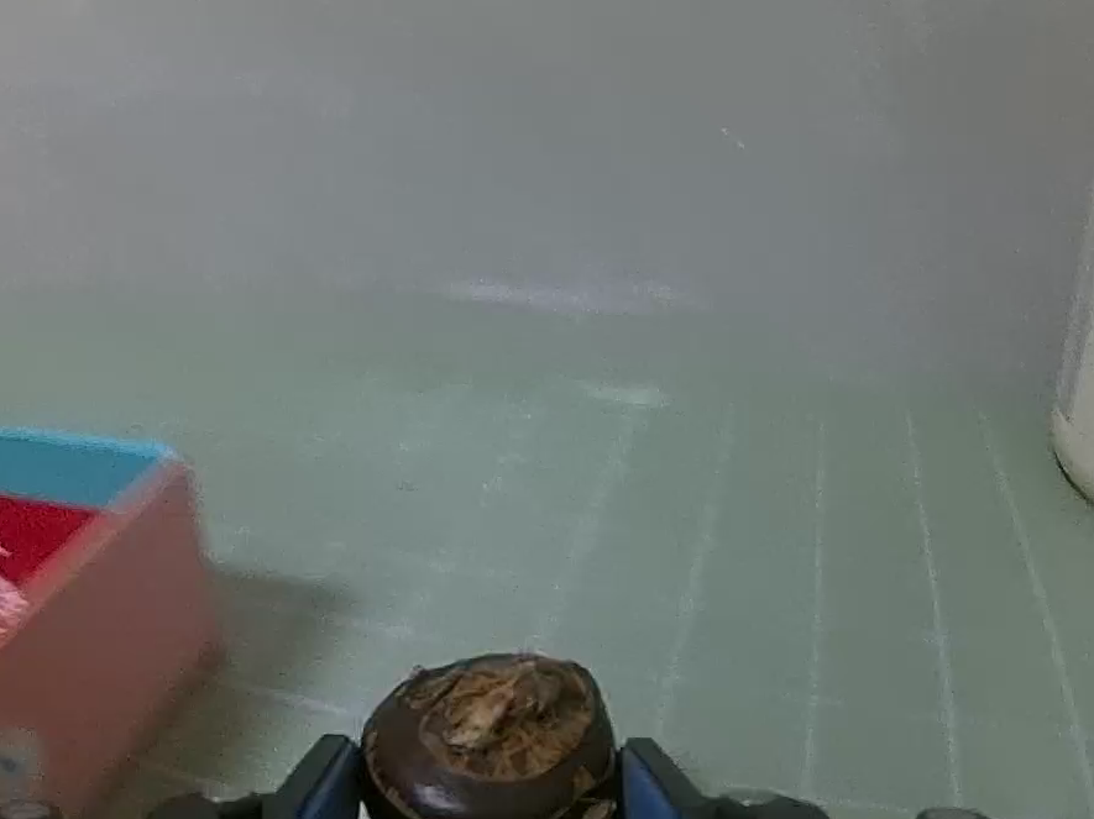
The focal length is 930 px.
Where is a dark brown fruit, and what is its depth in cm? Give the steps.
Location: (487, 778)
Edge pixels: (363, 774), (614, 769)
Size in the image = √((614 − 363)² + (774 − 769)²) = 251 px
Actual size ≈ 3.4 cm
Distance = focal length × actual size / size in the image = 930 × 3.4 / 251 = 12.6 cm
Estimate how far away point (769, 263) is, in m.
0.388
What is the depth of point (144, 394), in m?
0.403
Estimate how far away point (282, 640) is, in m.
0.244
